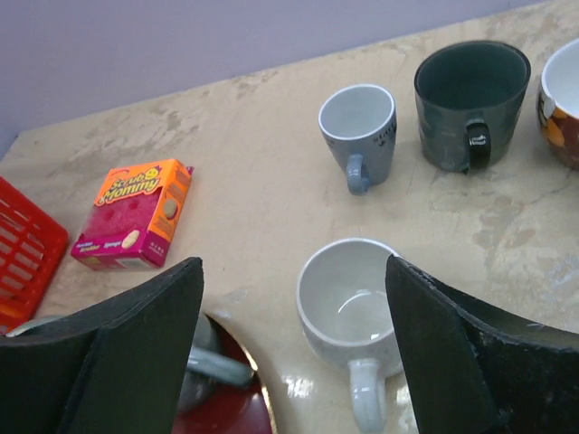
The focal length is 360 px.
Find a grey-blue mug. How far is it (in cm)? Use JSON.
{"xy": [356, 117], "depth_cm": 34.9}
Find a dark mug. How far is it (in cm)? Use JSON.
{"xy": [471, 85], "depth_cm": 33.8}
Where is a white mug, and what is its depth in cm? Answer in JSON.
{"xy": [342, 300], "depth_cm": 31.4}
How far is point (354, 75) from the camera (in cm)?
48.3
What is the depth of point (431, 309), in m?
0.098
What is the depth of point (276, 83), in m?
0.529
